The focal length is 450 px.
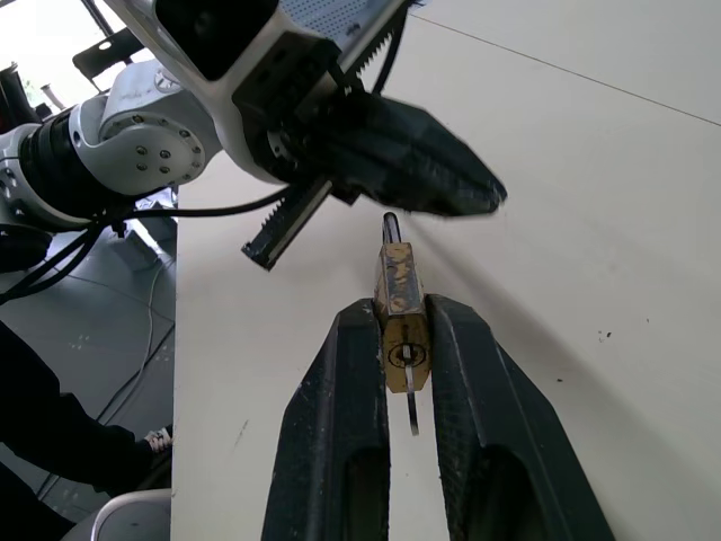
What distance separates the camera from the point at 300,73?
0.146 metres

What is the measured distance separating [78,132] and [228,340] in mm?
141

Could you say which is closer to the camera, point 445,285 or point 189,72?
point 189,72

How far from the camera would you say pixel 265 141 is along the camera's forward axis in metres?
0.162

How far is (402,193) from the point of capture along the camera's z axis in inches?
5.37

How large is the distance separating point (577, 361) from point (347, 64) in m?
0.155

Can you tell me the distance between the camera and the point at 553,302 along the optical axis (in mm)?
217

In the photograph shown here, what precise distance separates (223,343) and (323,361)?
0.221m

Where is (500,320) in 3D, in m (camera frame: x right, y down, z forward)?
(0.073, 0.025, 0.223)

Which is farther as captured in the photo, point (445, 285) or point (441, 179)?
point (445, 285)

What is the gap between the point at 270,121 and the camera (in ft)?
0.490

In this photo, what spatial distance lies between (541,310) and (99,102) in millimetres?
249

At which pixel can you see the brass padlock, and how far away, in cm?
(400, 319), 8.9 cm

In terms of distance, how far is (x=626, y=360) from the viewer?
7.32 inches

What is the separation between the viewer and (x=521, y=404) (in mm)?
65

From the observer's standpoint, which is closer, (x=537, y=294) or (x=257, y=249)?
(x=257, y=249)

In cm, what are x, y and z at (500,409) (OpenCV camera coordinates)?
(2.1, 2.0, 6.3)

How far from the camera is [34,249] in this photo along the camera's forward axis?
0.876ft
